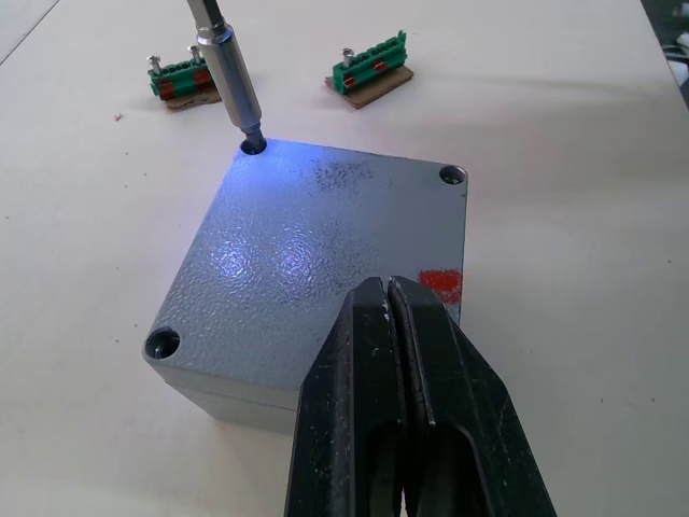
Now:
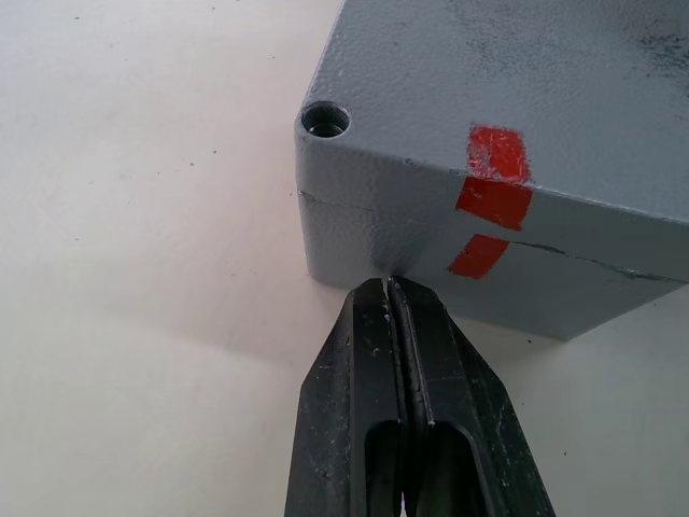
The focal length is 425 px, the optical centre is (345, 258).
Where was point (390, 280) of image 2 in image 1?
on the gripper
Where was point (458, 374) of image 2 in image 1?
on the gripper
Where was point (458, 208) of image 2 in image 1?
moved
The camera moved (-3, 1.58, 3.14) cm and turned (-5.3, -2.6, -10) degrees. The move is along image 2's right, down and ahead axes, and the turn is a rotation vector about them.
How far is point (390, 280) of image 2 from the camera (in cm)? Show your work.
In image 1: it moves with the camera, so can't triangulate
Depth by eye ~ 8.4 cm
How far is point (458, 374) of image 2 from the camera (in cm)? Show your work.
In image 1: it moves with the camera, so can't triangulate
Depth by eye ~ 6.3 cm
